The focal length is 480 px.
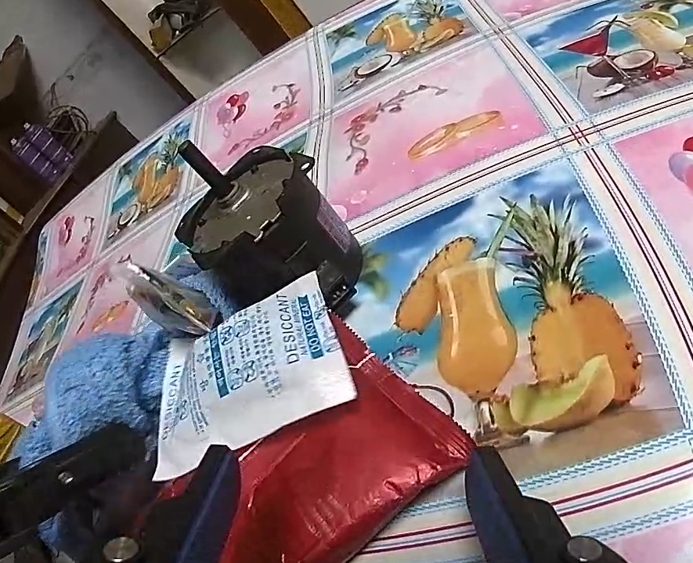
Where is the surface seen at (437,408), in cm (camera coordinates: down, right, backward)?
(4.0, 2.9, -14.7)

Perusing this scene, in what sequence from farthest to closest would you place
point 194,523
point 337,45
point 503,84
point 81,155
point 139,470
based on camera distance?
point 81,155, point 337,45, point 503,84, point 139,470, point 194,523

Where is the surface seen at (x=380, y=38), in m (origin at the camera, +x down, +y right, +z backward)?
(-0.210, 0.028, -0.379)

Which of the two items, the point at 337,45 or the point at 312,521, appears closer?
the point at 312,521

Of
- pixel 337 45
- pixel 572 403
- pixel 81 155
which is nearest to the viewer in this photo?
pixel 572 403

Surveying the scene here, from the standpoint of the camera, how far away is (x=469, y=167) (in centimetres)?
22.1

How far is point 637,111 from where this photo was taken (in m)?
0.18

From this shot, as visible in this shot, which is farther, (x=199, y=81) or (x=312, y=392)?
(x=199, y=81)

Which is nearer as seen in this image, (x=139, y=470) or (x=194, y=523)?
(x=194, y=523)

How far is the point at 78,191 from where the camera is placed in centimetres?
136.6

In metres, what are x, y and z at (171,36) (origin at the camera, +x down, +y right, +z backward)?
(-0.744, -0.519, -1.246)

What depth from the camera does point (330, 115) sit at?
0.34m

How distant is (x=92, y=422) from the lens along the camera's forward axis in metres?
0.17

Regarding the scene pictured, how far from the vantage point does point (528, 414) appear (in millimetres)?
136

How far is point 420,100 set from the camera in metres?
0.29

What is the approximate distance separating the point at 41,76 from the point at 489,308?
192.3 centimetres

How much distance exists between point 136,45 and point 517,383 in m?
1.47

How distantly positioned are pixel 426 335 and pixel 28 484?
154 mm

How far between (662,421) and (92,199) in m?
0.61

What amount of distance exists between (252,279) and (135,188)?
365mm

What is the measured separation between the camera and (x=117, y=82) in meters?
1.50

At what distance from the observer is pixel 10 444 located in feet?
0.91

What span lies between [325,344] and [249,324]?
3.3cm
